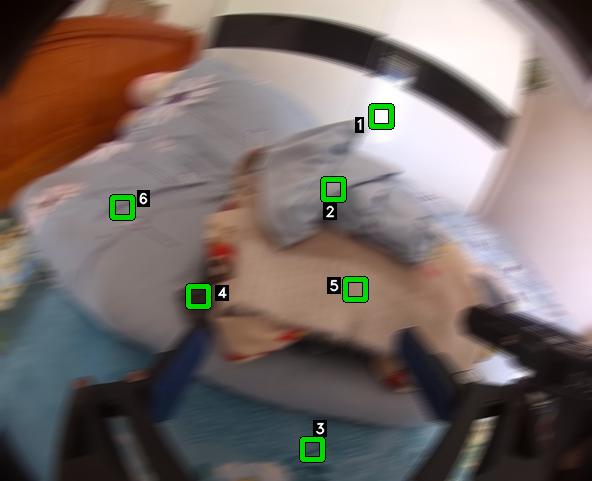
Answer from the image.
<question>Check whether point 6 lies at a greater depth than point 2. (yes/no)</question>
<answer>Yes</answer>
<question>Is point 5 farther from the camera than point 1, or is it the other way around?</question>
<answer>point 1</answer>
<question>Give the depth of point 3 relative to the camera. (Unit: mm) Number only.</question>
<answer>156</answer>
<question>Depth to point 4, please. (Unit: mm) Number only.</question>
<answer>183</answer>
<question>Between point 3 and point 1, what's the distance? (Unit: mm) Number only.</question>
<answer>1475</answer>
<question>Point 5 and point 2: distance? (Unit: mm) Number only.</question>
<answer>69</answer>
